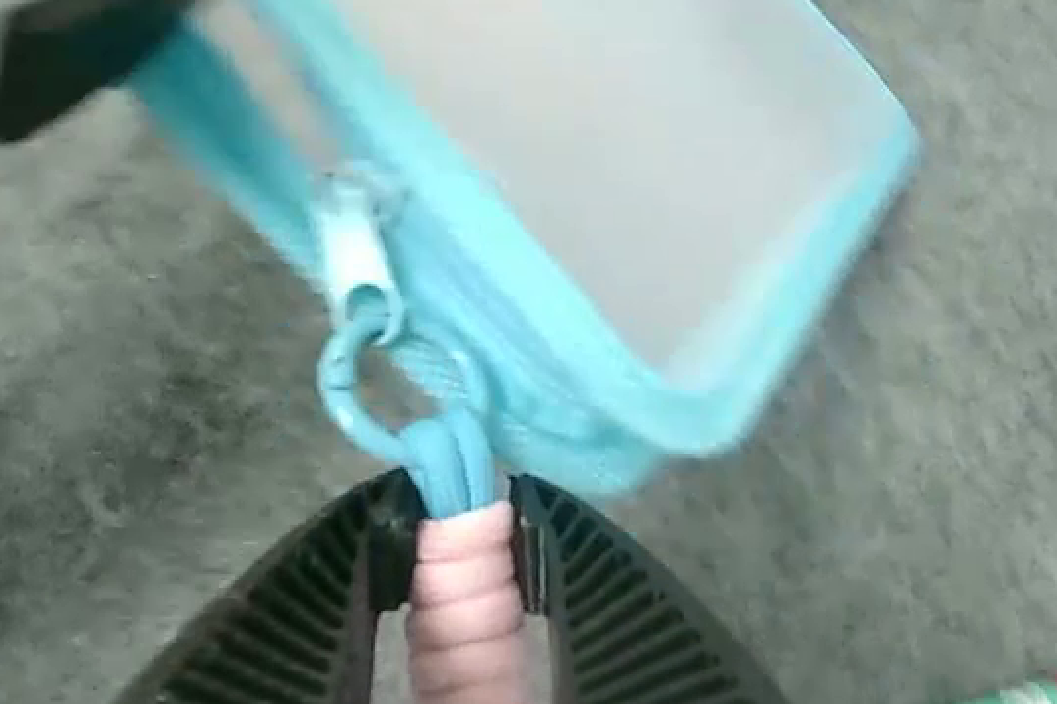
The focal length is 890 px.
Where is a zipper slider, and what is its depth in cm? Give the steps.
Location: (355, 206)
Edges: (355, 164), (360, 310)
Apparent size = sqrt((360 - 355)^2 + (310 - 164)^2) = 146 px
Real size: about 2.2 cm
Distance = focal length * real size / apparent size = 890 * 2.2 / 146 = 13.4 cm
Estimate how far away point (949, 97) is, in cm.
29.3
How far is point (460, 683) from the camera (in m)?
0.12
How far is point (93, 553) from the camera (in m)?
0.21
